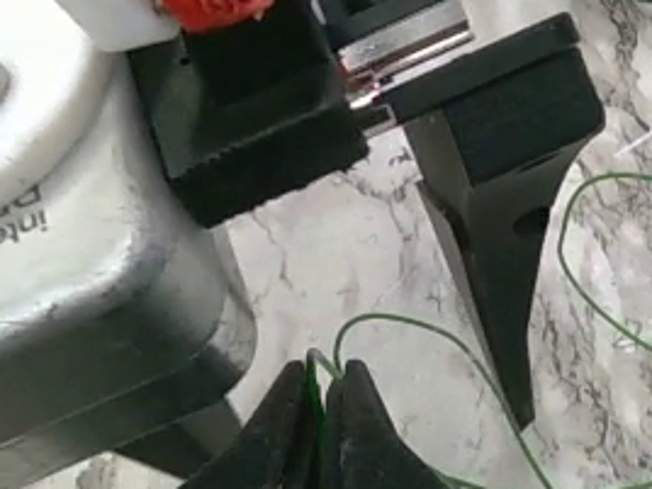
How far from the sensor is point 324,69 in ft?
0.416

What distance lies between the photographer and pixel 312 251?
370 mm

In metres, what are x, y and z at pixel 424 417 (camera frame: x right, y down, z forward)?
(0.034, 0.059, 0.324)

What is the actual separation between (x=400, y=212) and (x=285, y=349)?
0.068 m

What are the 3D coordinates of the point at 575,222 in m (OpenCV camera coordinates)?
(0.090, -0.008, 0.341)

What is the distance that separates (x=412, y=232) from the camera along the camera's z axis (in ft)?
1.182

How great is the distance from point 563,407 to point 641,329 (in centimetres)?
3.7

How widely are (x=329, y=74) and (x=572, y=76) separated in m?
0.035

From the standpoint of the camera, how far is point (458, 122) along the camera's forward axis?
0.134 metres

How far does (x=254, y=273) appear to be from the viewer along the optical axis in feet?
1.228

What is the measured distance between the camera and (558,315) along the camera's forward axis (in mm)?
326

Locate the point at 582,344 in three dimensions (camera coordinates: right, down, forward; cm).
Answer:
(8.7, 3.4, 31.8)

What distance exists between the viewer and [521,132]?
13.5 cm

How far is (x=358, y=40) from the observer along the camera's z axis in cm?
13.4

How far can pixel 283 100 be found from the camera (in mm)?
124
